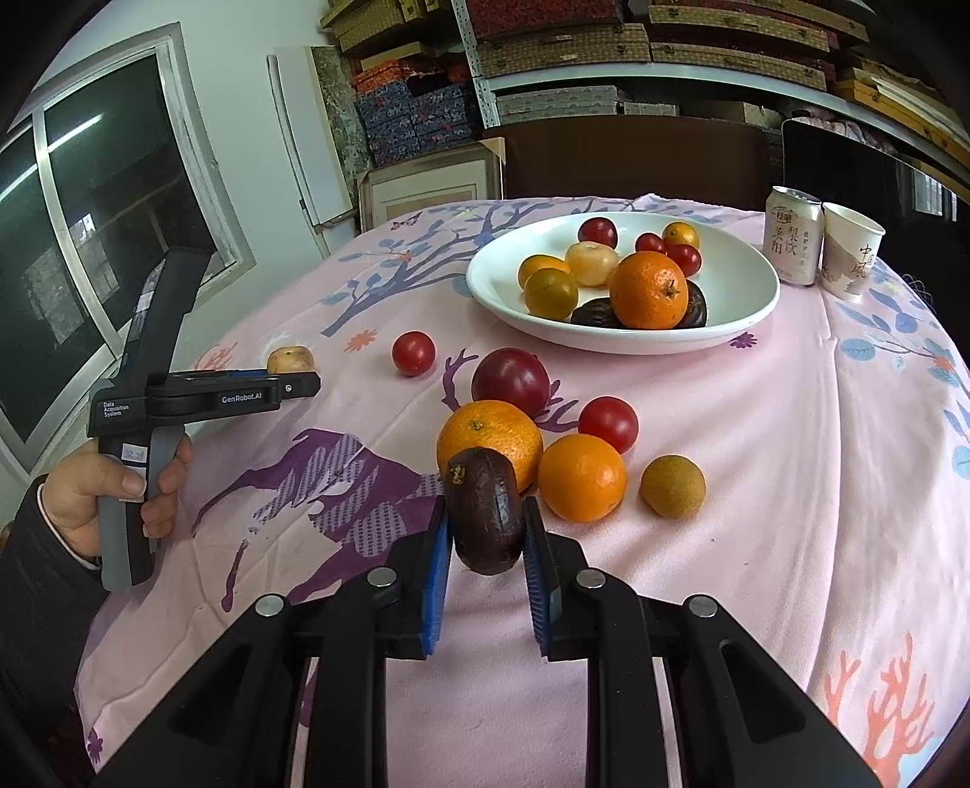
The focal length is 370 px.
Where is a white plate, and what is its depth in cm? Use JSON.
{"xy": [735, 277], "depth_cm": 24.8}
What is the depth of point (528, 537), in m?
0.101
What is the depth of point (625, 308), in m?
0.179
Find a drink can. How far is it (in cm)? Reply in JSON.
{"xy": [782, 233], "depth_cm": 23.2}
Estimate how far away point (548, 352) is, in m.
0.242
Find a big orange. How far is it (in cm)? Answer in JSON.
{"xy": [581, 471], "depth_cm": 13.8}
